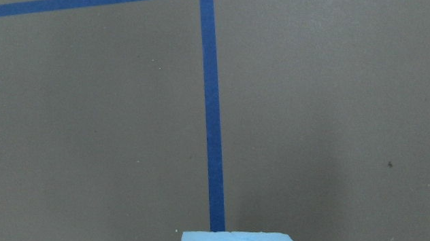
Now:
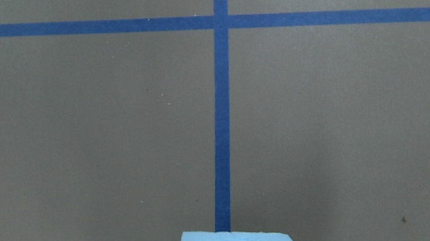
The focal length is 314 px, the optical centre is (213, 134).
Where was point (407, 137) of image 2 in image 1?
[391, 86]
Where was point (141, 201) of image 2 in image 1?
[139, 161]
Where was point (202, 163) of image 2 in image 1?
[194, 123]
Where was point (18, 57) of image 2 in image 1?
[16, 34]
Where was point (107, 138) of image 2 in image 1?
[104, 105]
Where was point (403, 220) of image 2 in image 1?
[390, 166]
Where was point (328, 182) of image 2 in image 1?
[316, 133]
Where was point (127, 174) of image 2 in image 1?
[124, 137]
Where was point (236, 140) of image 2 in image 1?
[225, 99]
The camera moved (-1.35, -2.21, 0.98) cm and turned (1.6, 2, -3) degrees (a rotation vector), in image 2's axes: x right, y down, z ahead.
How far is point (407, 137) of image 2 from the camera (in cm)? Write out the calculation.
Match in image 1: (391, 86)
Lens distortion: small
Without the rotation = (391, 86) rotated by (-1.6, -2, 3) degrees = (378, 105)
Parallax in y = 105 − 137 = -32 px
Pixels from centre = 105 − 134 = -29 px
Depth = (focal length × move down − pixels from centre × move ahead) / parallax = (314 × (-2.21) − (-29) × 0.98) / (-32) = (-693.94 − (-28.42)) / (-32) = -665.52 / (-32) = 20.8 cm
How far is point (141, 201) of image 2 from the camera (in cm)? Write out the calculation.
Match in image 1: (139, 161)
Lens distortion: small
Without the rotation = (139, 161) rotated by (-1.6, -2, 3) degrees = (126, 166)
Parallax in y = 166 − 201 = -35 px
Pixels from centre = 166 − 134 = 32 px
Depth = (focal length × move down − pixels from centre × move ahead) / parallax = (314 × (-2.21) − 32 × 0.98) / (-35) = (-693.94 − 31.36) / (-35) = -725.3 / (-35) = 20.7 cm
